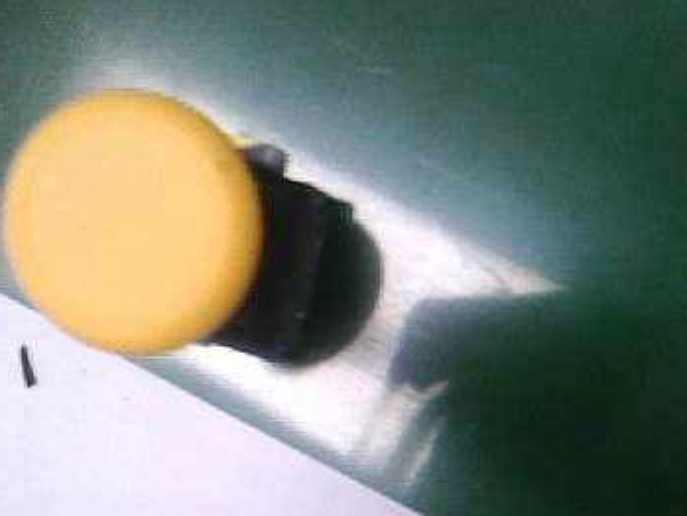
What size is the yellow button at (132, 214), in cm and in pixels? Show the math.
True size ≈ 3.0 cm
Opposite edges: (132, 91), (132, 353)
Apparent size = 353 − 91 = 262 px
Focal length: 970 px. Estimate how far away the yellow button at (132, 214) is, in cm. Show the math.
Depth = focal length × true size ÷ apparent size = 970 × 3.0 ÷ 262 = 11.1 cm
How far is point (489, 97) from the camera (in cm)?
20.6
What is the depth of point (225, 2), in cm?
21.3
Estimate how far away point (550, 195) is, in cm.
20.5
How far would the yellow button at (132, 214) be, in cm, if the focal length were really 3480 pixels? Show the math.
Depth = focal length × true size ÷ apparent size = 3480 × 3.0 ÷ 262 = 39.8 cm
